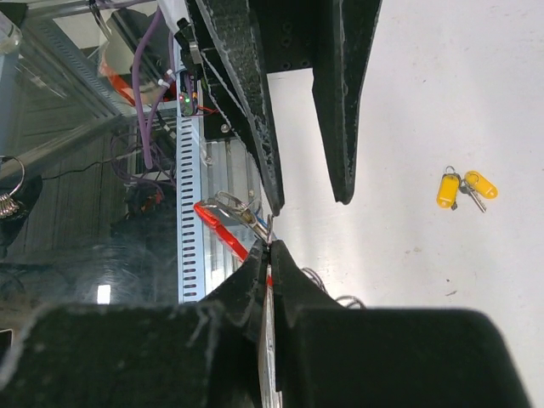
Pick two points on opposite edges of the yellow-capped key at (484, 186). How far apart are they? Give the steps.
Physical span ≈ 4.8 cm
Opposite edges: (467, 173), (495, 196)
Apparent span = √((495 − 467)² + (196 − 173)²) = 36 px
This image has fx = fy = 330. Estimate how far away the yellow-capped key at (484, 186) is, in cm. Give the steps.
Depth = focal length × physical span ÷ apparent span = 330 × 4.8 ÷ 36 = 44.0 cm
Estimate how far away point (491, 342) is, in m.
0.03
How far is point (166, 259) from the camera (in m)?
0.47
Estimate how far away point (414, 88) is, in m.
0.51
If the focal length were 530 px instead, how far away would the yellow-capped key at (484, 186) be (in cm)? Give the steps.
Depth = focal length × physical span ÷ apparent span = 530 × 4.8 ÷ 36 = 70.7 cm
